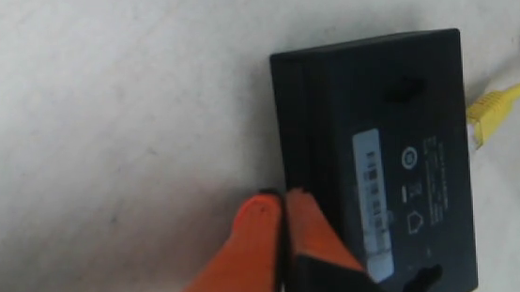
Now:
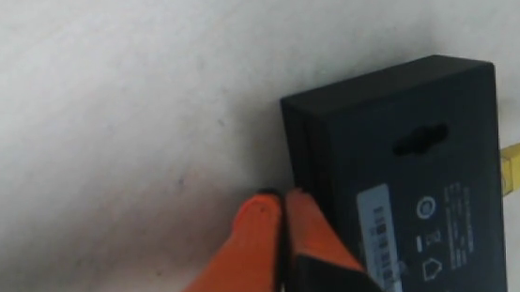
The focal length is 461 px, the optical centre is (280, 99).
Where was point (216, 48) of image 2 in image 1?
[138, 69]
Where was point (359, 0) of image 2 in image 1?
[292, 1]
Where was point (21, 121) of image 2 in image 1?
out of view
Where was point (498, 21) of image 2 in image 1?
[446, 4]
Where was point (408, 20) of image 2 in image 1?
[348, 15]
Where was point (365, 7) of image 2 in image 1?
[299, 7]
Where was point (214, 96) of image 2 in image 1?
[143, 118]
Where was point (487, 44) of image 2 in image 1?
hidden
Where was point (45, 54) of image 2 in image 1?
out of view
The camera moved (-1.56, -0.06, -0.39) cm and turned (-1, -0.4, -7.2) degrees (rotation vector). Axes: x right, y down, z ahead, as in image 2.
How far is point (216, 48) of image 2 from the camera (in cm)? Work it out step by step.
Same point in image 1: (138, 69)
Lens distortion: small
With the camera's turn undone = (138, 69) rotated by (1, 0.4, 7.2) degrees = (147, 44)
Disparity in x = 147 - 216 = -69 px
Pixels from centre = 147 - 280 = -133 px
Depth = (focal length * move right - pixels from centre * move ahead) / disparity = (461 * (-1.56) - (-133) * (-0.39)) / (-69) = (-719.16 - 51.87) / (-69) = -771.03 / (-69) = 11.2 cm
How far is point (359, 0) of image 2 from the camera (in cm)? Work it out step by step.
Same point in image 1: (292, 1)
Lens distortion: small
With the camera's turn undone = (292, 1) rotated by (1, 0.4, 7.2) degrees = (308, -5)
Disparity in x = 308 - 359 = -51 px
Pixels from centre = 308 - 280 = 28 px
Depth = (focal length * move right - pixels from centre * move ahead) / disparity = (461 * (-1.56) - 28 * (-0.39)) / (-51) = (-719.16 - (-10.92)) / (-51) = -708.24 / (-51) = 13.9 cm
